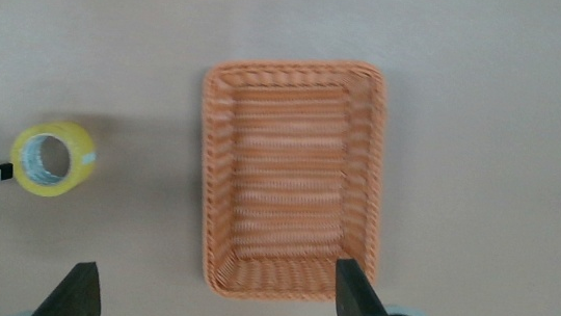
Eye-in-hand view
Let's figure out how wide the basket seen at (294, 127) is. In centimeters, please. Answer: Around 24.2 centimeters
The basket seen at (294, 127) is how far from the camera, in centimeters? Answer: Around 60.0 centimeters
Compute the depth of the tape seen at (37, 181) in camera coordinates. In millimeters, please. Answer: Around 583 millimeters
